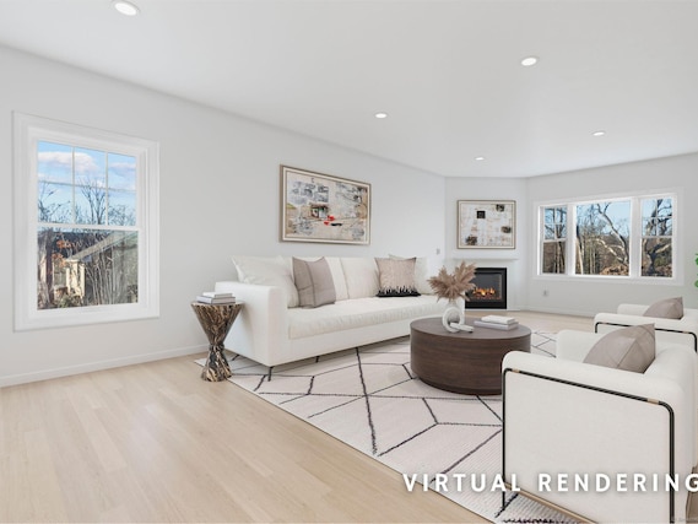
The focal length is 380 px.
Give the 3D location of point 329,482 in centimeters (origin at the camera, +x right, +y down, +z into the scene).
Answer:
(-9, 97, 166)

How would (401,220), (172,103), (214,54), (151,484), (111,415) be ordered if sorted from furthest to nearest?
(401,220) → (172,103) → (214,54) → (111,415) → (151,484)

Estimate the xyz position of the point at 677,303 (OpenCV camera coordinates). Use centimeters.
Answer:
(226, 29, 264)

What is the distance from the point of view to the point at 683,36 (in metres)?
2.59

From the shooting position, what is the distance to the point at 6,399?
2535 millimetres

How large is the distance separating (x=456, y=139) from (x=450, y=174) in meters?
2.17

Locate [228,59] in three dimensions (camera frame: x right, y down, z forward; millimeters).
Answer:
(-933, -1567, 2920)

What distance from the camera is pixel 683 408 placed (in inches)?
44.9

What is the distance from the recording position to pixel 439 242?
23.2 ft

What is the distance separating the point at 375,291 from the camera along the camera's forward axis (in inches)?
191

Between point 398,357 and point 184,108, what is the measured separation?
10.5 feet

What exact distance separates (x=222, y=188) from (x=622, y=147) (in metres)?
5.21

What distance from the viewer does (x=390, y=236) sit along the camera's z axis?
20.0 ft

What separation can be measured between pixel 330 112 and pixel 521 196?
472 cm

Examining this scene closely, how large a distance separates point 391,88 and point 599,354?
110 inches

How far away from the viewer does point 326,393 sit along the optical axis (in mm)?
2717

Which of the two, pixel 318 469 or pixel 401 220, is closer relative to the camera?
pixel 318 469

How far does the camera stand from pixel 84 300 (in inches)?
129

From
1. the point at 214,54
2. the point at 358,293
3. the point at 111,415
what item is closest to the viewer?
the point at 111,415

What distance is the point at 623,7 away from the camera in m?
2.29

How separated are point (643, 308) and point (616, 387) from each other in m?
2.50

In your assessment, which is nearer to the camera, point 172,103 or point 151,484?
point 151,484
